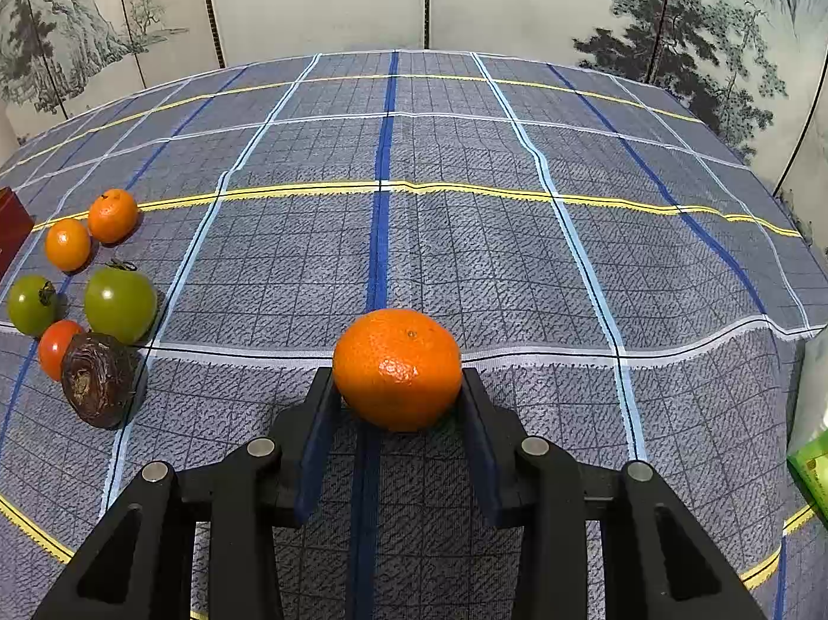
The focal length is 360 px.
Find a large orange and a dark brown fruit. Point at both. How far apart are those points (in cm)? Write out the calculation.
Large orange: pixel (396, 364), depth ≈ 10.0 cm
Dark brown fruit: pixel (96, 364), depth ≈ 10.2 cm
Difference across the image ≈ 11.5 cm
Depth difference = 10.2 - 10.0 = 0.2 cm
Straight-line distance = √(difference across the image² + depth difference²) = √(11.5² + 0.2²) = 11.5 cm
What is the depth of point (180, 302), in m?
0.154
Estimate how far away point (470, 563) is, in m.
0.086
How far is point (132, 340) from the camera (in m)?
0.129
